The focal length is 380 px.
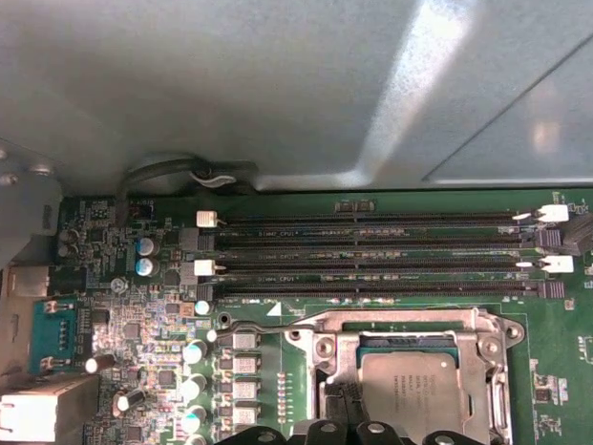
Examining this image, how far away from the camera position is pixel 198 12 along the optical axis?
0.061 metres

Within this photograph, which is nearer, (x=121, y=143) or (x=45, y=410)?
(x=121, y=143)

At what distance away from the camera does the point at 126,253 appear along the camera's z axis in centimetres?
17.5

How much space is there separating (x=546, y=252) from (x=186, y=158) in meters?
0.149

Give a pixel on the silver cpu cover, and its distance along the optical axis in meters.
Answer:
[399, 340], 0.160 meters

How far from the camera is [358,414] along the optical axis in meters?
0.120

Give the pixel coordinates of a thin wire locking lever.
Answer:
(261,328)

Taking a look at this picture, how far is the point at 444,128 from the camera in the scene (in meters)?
0.101

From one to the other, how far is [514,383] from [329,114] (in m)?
0.140

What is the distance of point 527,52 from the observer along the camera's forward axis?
0.066 metres

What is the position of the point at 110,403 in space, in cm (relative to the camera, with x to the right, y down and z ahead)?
(-8.4, 8.1, 16.7)

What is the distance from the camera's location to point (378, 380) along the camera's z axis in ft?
0.505

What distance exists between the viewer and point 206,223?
15.5cm

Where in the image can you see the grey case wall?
(276, 77)

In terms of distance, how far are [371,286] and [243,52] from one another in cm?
11.9

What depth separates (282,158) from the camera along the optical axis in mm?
143

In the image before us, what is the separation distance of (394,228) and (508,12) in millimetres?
118

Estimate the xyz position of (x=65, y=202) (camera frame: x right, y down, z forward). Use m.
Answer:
(-0.111, -0.009, 0.179)

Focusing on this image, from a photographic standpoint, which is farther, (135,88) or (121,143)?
(121,143)

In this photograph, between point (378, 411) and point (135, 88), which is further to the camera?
point (378, 411)
